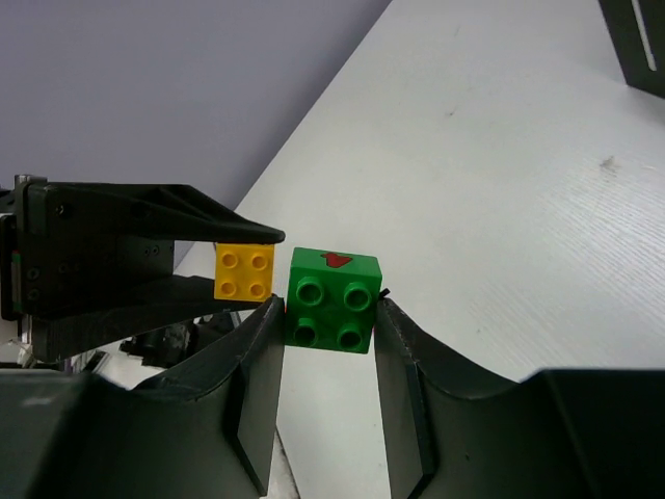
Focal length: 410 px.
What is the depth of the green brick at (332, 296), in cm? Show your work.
Real size ≈ 3.5 cm
Edges: (326, 350), (338, 253)
Apparent size = √((338 - 326)² + (350 - 253)²) = 98 px
Distance = focal length × real size / apparent size = 410 × 3.5 / 98 = 14.6 cm
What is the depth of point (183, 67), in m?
0.65
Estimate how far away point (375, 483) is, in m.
0.38
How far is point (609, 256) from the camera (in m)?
0.32
